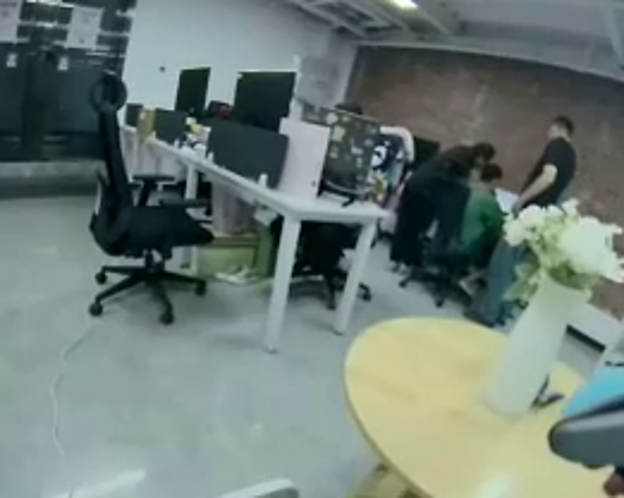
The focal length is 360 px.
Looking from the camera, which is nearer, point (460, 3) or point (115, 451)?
point (115, 451)

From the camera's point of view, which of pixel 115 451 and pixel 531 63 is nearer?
pixel 115 451

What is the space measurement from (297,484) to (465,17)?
4.913 m

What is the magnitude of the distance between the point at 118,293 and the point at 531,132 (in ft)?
13.077

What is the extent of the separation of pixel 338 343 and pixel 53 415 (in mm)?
1409

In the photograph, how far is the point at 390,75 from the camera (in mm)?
4916

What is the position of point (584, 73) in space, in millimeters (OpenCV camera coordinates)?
(2670, -1944, 2977)

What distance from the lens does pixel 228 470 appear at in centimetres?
105.5

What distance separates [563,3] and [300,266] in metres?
3.339

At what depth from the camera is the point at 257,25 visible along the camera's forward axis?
14.873 ft

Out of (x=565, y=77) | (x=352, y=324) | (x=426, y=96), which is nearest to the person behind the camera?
(x=352, y=324)

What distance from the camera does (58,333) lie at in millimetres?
1541

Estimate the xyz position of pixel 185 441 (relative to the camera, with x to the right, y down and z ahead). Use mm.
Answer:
(-469, 657, 1140)

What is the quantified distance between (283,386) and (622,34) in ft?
12.541

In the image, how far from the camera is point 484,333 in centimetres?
79.1

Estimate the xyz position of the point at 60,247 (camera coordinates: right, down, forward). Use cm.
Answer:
(-181.5, -6.5, 243.1)

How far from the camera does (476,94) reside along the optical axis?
3.910 metres

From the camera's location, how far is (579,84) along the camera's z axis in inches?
118.73

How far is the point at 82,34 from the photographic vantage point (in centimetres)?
351.6

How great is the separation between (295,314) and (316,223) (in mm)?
583

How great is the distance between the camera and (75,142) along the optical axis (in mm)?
3851

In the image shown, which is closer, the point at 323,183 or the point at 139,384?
the point at 139,384

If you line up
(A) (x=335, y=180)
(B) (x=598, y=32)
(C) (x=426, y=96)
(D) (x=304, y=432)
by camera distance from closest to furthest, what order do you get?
(D) (x=304, y=432)
(A) (x=335, y=180)
(B) (x=598, y=32)
(C) (x=426, y=96)
